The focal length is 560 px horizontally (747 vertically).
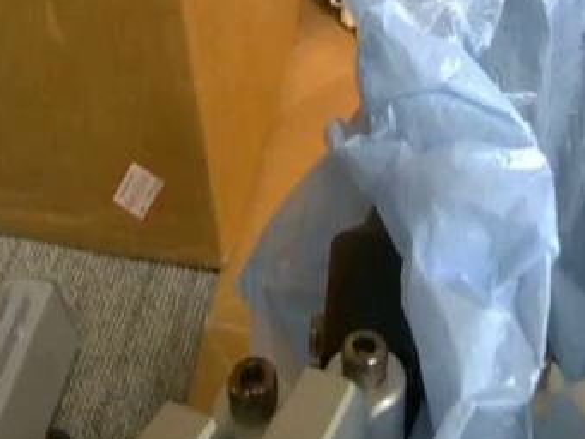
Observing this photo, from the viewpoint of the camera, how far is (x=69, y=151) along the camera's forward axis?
1.502ft

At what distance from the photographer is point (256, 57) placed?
521mm

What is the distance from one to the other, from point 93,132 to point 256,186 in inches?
6.93

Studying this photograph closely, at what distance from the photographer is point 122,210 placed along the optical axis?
1.613 ft

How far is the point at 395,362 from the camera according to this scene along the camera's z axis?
4.01 inches

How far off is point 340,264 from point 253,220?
17.51 inches

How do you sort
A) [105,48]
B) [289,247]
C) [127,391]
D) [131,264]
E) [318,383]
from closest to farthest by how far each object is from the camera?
[318,383], [289,247], [105,48], [127,391], [131,264]

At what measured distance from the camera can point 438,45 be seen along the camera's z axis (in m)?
0.095

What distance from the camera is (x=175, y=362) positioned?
1.590ft

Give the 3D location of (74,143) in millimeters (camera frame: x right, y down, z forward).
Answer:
(-165, -44, 451)

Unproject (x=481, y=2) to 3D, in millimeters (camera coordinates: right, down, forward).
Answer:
(39, -33, 109)

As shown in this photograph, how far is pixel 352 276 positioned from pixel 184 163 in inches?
13.53

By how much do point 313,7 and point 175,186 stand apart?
0.347 m

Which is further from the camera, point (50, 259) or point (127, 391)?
point (50, 259)

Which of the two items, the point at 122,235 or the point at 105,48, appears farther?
the point at 122,235

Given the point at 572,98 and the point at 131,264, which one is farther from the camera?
the point at 131,264

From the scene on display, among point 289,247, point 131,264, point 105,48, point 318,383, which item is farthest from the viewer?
point 131,264

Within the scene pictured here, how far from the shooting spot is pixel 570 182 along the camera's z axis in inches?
6.63

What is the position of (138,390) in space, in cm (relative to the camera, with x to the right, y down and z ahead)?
(-12.4, 10.5, 47.4)

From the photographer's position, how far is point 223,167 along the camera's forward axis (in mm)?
475

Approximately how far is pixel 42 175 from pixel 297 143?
0.249 m

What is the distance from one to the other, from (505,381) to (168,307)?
0.447m

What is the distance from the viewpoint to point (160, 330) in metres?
0.501
